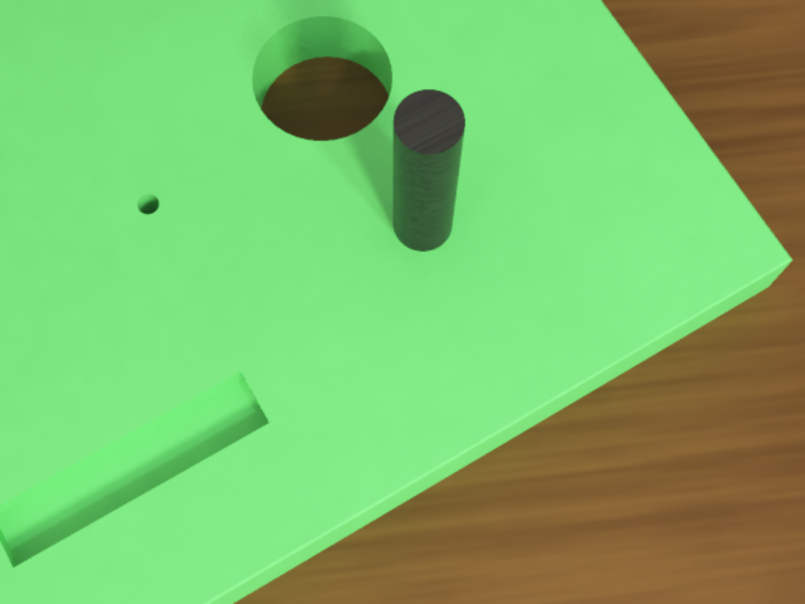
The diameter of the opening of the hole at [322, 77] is 3.2 centimeters.
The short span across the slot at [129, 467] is 1.3 centimeters.
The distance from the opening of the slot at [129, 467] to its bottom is 0.5 centimeters.
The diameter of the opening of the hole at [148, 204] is 0.5 centimeters.
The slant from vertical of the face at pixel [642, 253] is 90 degrees.
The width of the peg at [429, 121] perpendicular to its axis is 1.3 centimeters.
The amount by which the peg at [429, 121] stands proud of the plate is 4.9 centimeters.
